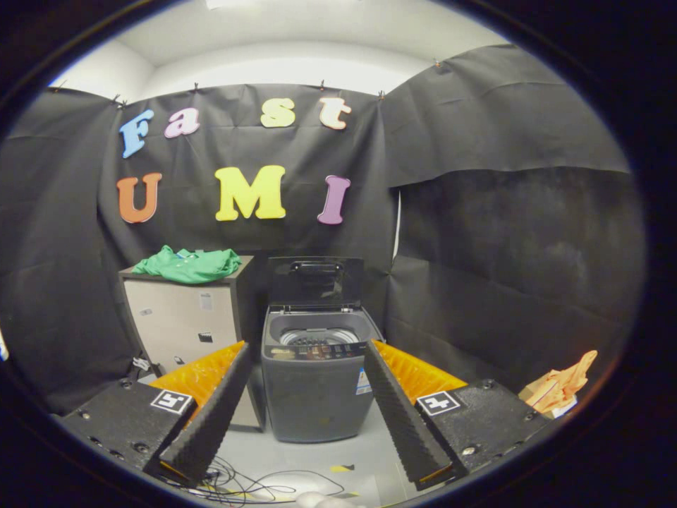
cabinet position in the image ... <183, 317>
closer to viewer the washing machine vs the spot at <383, 216> ... the washing machine
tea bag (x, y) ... not in this picture
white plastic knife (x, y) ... not in view
